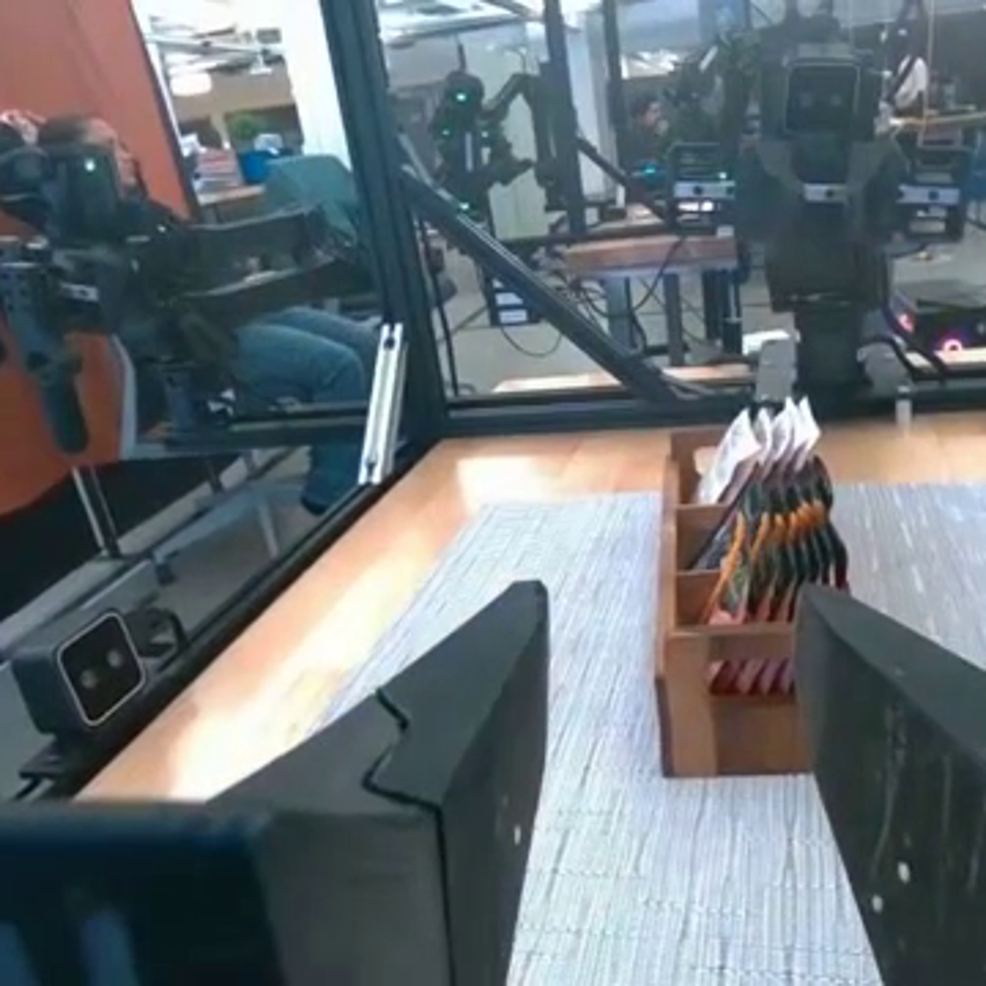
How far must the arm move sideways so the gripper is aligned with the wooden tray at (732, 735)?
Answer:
Estimate: 4.4 centimetres right.
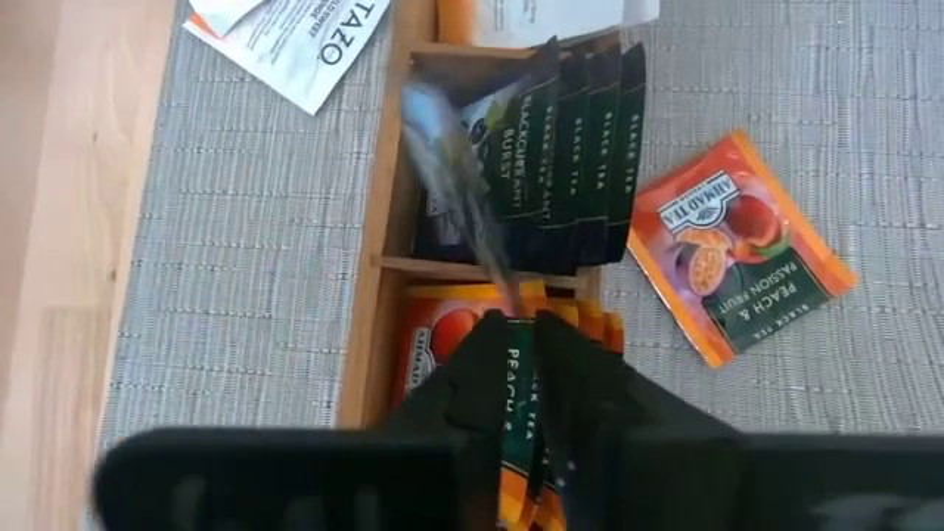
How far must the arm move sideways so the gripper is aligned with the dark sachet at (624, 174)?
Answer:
Estimate: 3.4 centimetres right.
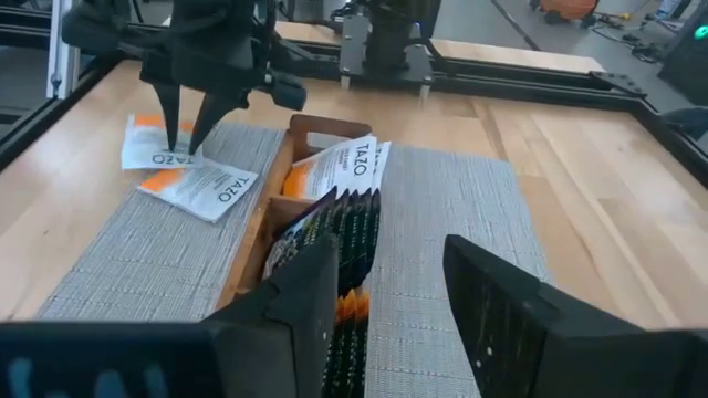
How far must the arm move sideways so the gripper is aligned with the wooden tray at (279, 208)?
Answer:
Estimate: 6.5 centimetres left.
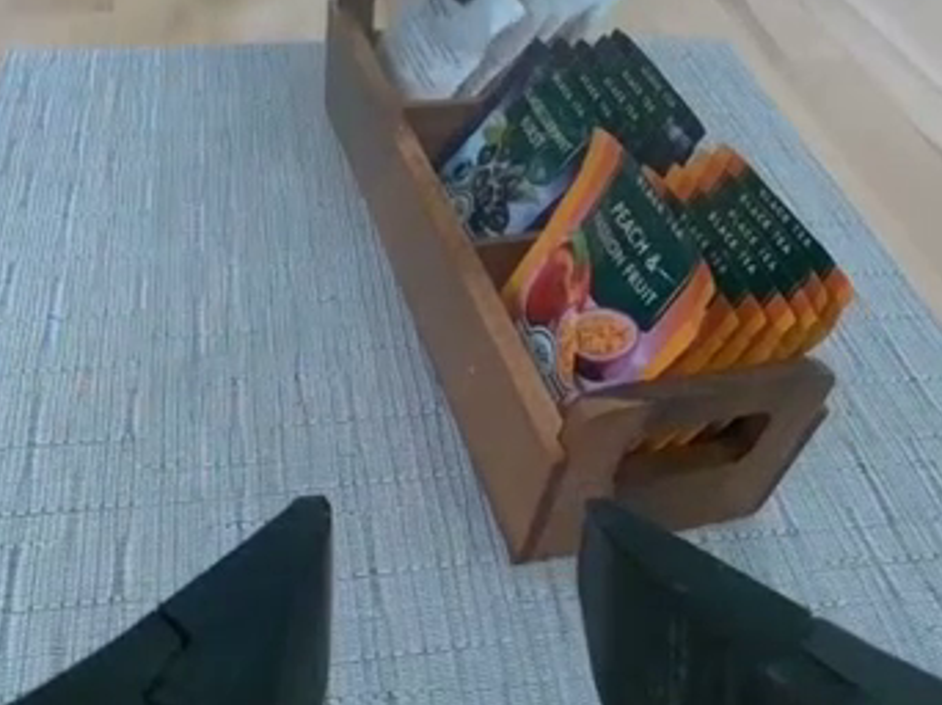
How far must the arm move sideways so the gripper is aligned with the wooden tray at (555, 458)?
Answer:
Estimate: 3.1 centimetres right.
